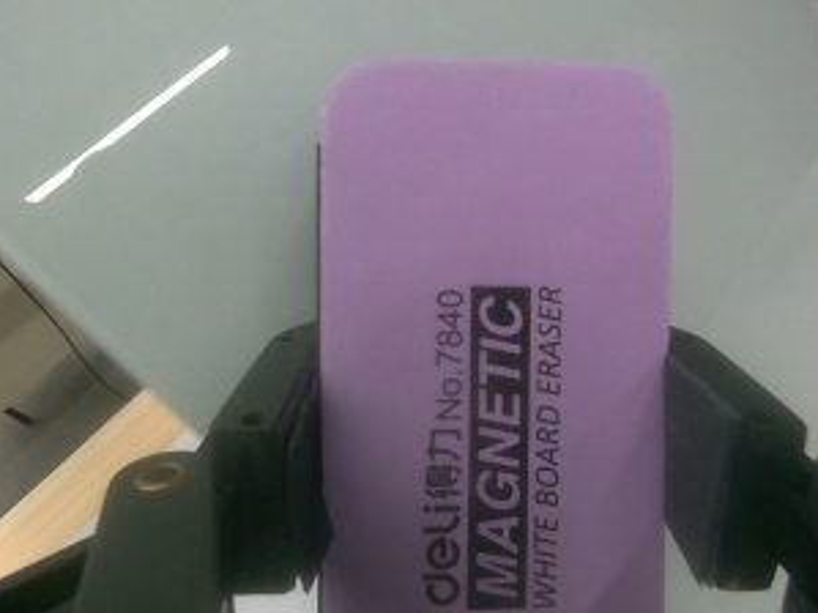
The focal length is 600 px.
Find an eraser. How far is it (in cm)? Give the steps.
Pixel: (493, 173)
Opposite edges: (321, 359), (660, 359)
Size in the image = 660 - 321 = 339 px
Actual size ≈ 4.5 cm
Depth = focal length * actual size / size in the image = 600 * 4.5 / 339 = 8.0 cm
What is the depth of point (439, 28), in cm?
12.9
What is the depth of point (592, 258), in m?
0.079
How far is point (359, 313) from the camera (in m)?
0.077
